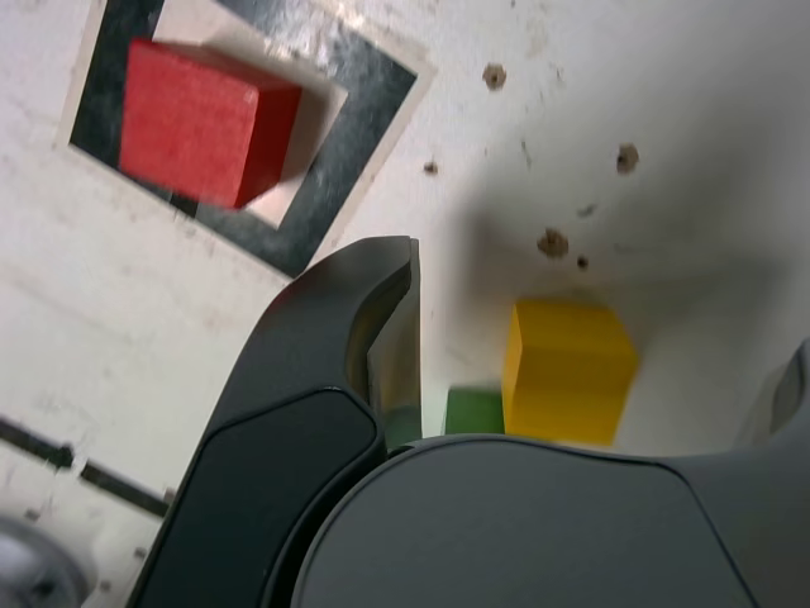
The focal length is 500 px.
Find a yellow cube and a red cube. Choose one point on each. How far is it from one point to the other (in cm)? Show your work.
Yellow cube: at (567, 367), depth ≈ 17.6 cm
Red cube: at (191, 120), depth ≈ 15.4 cm
Gap in the image plane ≈ 14.9 cm
Depth gap = 17.6 − 15.4 = 2.2 cm
Distance = √(gap in the image plane² + depth gap²) = √(14.9² + 2.2²) = 15.1 cm
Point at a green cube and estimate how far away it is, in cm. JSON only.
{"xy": [476, 408], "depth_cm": 22.5}
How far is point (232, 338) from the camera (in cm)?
23.6
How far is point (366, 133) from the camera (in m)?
0.186
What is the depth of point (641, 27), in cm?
15.9
